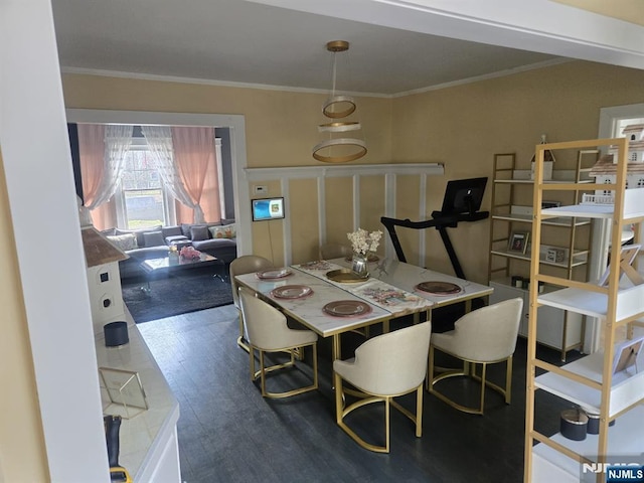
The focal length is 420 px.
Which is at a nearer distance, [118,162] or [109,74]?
[109,74]

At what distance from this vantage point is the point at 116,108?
3988 mm

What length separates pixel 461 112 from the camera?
463 centimetres

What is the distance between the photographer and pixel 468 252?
15.7ft

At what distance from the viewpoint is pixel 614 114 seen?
3299 millimetres

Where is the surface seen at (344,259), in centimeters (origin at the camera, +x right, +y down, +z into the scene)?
(25, 19, 452)

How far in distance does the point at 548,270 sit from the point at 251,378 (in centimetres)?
291

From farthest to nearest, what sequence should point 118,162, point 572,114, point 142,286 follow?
point 118,162 > point 142,286 > point 572,114

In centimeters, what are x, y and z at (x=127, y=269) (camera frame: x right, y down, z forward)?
(-309, 44, 660)

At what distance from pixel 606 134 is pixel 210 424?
3778 millimetres

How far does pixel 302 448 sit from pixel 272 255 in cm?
275

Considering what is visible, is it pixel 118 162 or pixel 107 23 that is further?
pixel 118 162

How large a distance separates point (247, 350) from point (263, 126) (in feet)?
8.25

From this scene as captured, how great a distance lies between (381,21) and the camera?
139 cm

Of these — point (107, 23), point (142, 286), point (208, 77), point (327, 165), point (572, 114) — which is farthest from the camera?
point (142, 286)

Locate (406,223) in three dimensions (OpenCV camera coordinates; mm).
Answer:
(844, -177, 4172)

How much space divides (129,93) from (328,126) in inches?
83.5

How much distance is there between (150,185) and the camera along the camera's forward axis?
26.7 ft

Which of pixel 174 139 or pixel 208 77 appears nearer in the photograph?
pixel 208 77

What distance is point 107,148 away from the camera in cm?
740

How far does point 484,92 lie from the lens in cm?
435

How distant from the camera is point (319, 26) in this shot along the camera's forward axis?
2719 millimetres

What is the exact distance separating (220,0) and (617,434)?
114 inches
